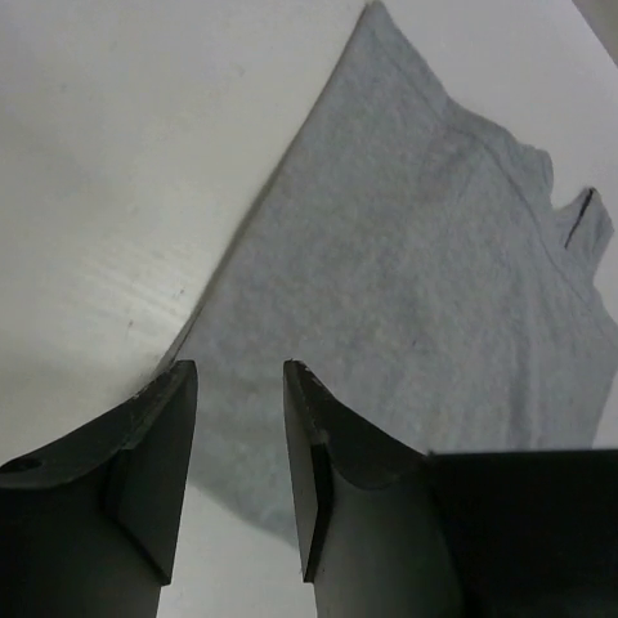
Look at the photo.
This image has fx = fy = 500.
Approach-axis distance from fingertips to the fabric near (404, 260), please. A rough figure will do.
6 inches
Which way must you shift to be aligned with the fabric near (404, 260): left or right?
right
